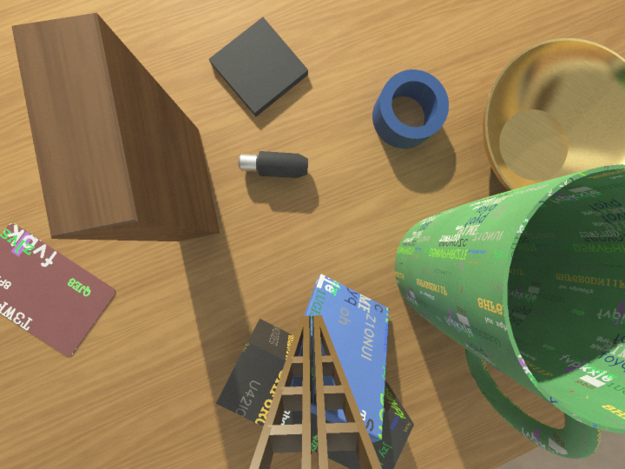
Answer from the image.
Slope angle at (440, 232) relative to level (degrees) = 88
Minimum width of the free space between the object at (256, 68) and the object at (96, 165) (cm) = 3.8
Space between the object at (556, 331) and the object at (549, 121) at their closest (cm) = 1.3
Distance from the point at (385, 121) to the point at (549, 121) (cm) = 13.4
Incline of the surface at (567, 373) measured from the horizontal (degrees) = 89
